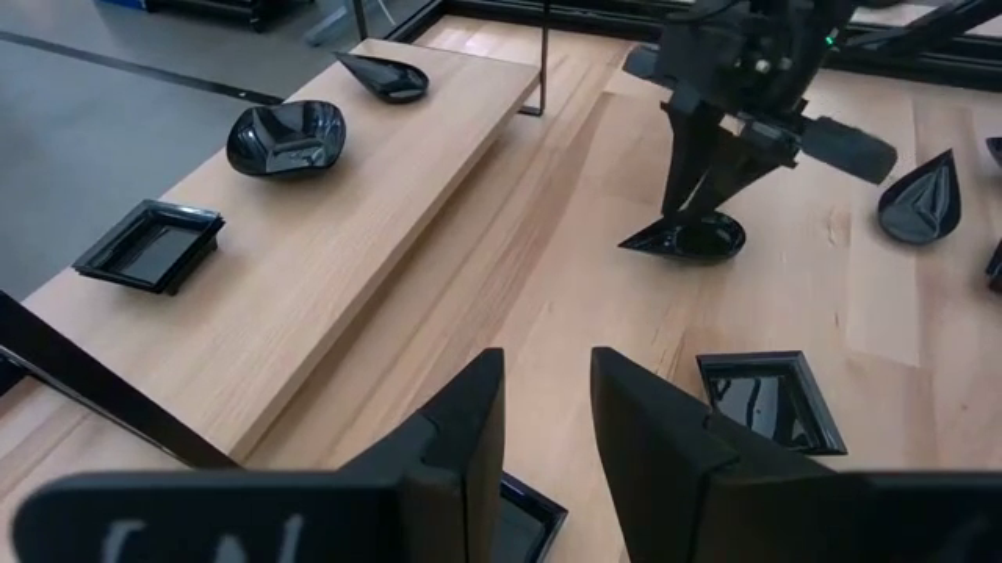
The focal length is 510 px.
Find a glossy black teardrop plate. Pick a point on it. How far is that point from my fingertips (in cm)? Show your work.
Where the fingertips would meet: pixel (552, 374), depth: about 11.0 cm
Glossy black teardrop plate: pixel (919, 202), depth: about 36.9 cm
Ahead = object depth - fingertip depth = 36.9 - 11.0 = 25.9 cm
Right of the fingertips: about 29.5 cm
Down from the fingertips: about -8.0 cm
Total distance = sqrt(ahead^2 + right^2 + down^2) = sqrt(25.9^2 + 29.5^2 + (-8.0)^2) = 40.1 cm
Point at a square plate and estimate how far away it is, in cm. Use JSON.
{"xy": [760, 383], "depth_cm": 29.3}
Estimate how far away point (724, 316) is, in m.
0.333
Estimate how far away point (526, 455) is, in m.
0.281
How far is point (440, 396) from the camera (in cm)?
8.1
